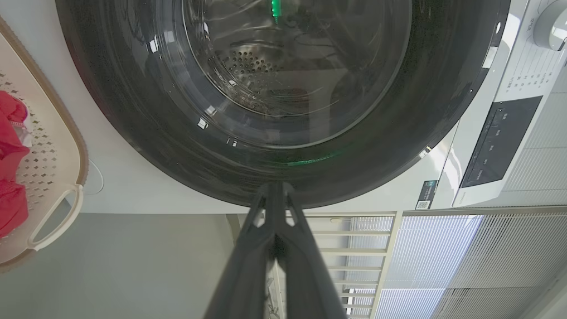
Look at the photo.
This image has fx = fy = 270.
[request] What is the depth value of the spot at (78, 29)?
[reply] Approx. 10.8 inches.
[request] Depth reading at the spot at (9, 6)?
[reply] Approx. 11.3 inches.
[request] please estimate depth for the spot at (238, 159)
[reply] Approx. 15.2 inches.
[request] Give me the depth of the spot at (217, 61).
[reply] Approx. 14.1 inches.
